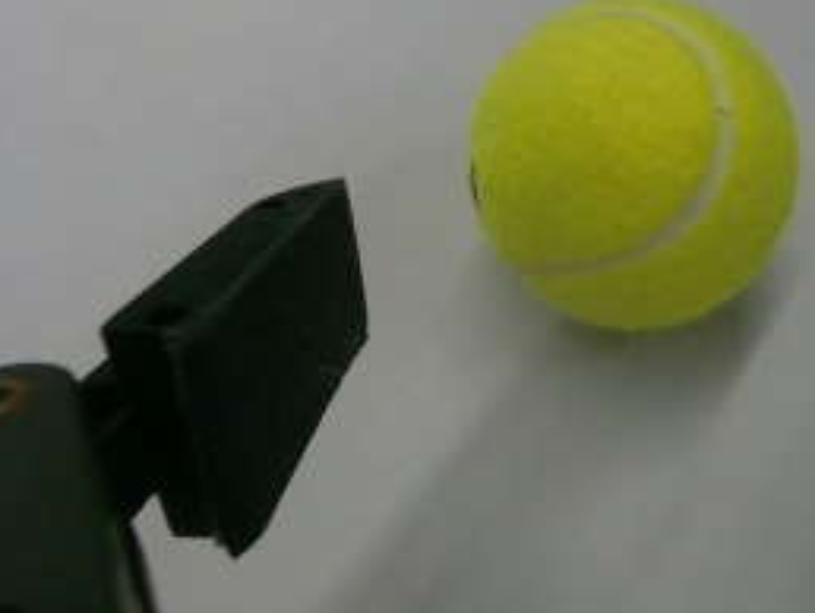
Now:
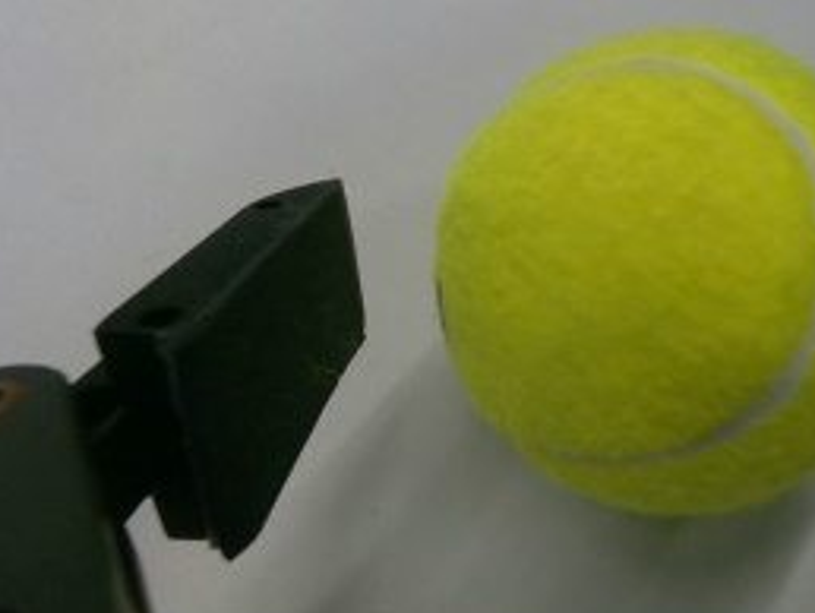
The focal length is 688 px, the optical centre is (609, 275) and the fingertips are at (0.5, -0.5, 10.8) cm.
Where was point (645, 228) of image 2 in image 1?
[605, 104]
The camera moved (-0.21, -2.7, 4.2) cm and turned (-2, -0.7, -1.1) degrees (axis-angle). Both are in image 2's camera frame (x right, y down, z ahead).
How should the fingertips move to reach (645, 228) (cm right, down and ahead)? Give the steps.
In image 1: (605, 104)
Lens distortion: small
Without the rotation = (605, 104) rotated by (2, 0.7, 1.1) degrees = (617, 78)
Shift in y = 78 - 228 = -150 px
Pixels from centre = 78 - 275 = -197 px
Depth = (focal length * move down - pixels from centre * move ahead) / shift = (688 * (-2.7) - (-197) * 4.2) / (-150) = (-1857.6 - (-827.4)) / (-150) = -1030.2 / (-150) = 6.9 cm
Right of the camera = (x - centre x) * depth / focal length = (645 - 609) * 6.9 / 688 = 0.4 cm
Down from the camera = (y - centre y) * depth / focal length = (228 - 275) * 6.9 / 688 = -0.5 cm
From the fingertips = (right, down, depth) - fingertips = (0.4, -0.5, 6.9) - (0.5, -0.5, 10.8) = (-0.1, 0.0, -3.9) cm
Would closing now pinch that exact spot? maybe
